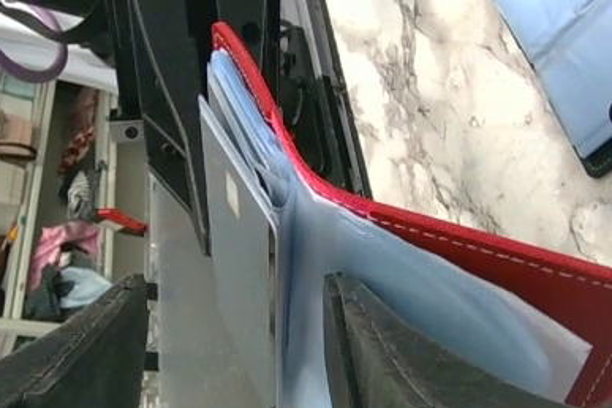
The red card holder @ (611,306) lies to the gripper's right.
